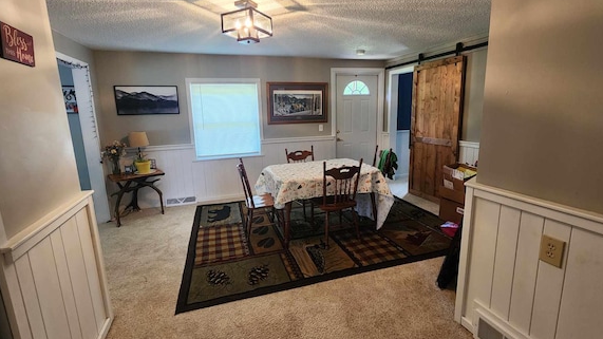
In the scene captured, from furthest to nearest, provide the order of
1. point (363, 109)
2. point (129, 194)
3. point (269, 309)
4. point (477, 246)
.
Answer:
point (363, 109) > point (129, 194) > point (269, 309) > point (477, 246)

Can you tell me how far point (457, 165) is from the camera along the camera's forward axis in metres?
3.38

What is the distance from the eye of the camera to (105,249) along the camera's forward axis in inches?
114

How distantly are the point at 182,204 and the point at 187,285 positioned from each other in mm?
2246

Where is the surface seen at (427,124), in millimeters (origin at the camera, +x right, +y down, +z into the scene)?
(1882, -680, 4164)

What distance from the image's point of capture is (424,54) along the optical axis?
13.8ft

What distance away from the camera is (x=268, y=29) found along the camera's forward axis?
2.30 m

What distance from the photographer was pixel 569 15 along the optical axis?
112 cm

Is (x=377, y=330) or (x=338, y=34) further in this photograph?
(x=338, y=34)

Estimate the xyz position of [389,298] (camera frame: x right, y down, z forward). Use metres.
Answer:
(0.64, 0.94, 2.04)

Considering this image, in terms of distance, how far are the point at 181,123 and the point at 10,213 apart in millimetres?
3337

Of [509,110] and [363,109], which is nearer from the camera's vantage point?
[509,110]

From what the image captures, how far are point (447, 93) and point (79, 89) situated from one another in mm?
4714

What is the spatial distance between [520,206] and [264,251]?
2.10m

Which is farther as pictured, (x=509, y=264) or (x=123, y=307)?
(x=123, y=307)

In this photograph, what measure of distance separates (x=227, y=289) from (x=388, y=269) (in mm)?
1339

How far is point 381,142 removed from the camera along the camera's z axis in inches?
211

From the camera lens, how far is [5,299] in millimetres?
1007

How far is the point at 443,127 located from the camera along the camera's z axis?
389 centimetres

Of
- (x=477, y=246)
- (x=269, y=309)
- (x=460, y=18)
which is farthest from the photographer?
(x=460, y=18)

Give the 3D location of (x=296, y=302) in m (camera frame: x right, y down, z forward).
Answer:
(-0.04, 0.96, 2.01)

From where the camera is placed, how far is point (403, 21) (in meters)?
2.82

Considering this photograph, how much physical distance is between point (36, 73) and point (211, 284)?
68.9 inches
